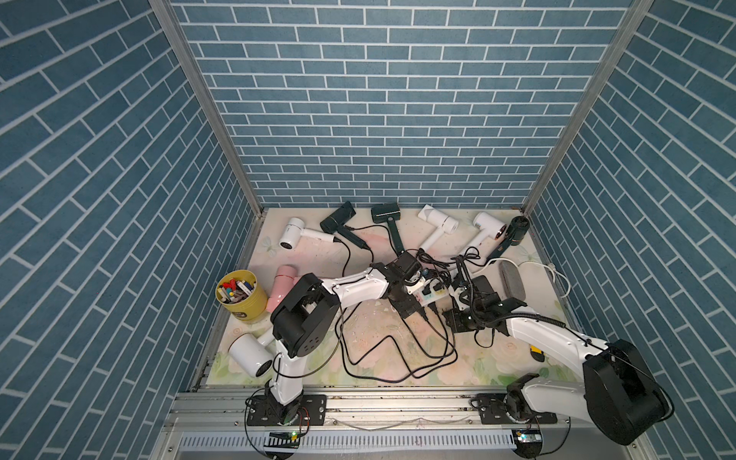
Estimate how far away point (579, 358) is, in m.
0.462
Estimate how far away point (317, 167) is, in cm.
110.5
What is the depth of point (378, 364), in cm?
82.9
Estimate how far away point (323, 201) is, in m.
1.246
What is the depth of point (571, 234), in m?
0.990
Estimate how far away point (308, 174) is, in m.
1.129
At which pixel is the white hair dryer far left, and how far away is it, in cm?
(295, 229), 109.3 cm
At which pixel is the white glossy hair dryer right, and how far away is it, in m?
(487, 225), 1.125 m
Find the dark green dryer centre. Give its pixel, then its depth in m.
(390, 212), 1.141 m
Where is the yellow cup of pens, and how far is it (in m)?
(240, 291), 0.876 m
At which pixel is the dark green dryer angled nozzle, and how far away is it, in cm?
(334, 222), 111.5 cm
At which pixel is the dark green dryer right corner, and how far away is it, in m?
(515, 233), 1.068 m
